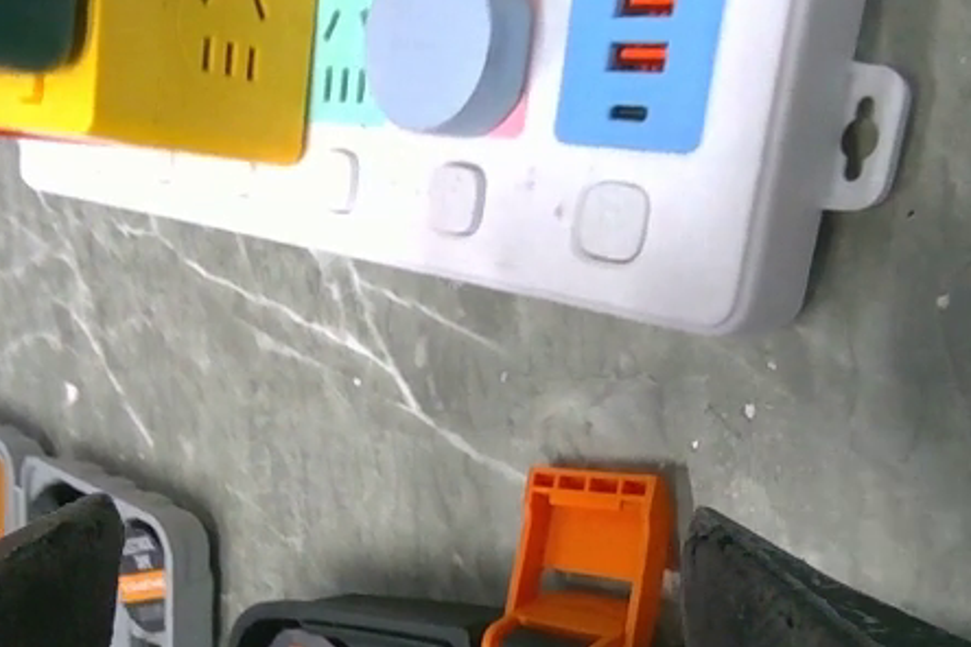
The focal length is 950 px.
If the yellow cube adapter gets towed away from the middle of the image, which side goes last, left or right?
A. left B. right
B

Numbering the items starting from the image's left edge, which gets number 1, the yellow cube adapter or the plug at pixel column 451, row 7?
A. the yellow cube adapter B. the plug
A

